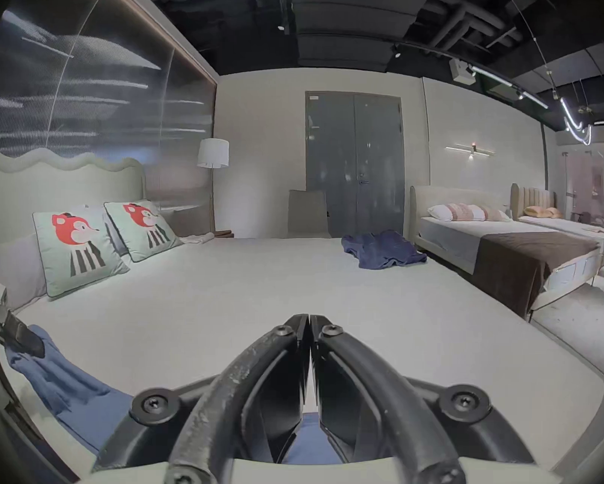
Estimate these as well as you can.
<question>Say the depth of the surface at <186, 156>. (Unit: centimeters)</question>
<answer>The depth is 217.7cm.</answer>
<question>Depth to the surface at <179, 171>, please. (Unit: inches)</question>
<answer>Estimated at 81.3in.</answer>
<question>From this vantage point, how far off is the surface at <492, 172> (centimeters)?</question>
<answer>Looks like 261.4cm.</answer>
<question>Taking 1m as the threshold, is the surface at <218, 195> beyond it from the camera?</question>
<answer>yes</answer>
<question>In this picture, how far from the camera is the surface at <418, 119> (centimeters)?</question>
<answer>Estimated at 258.2cm.</answer>
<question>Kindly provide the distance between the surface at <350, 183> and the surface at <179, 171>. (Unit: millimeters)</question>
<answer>About 2220mm.</answer>
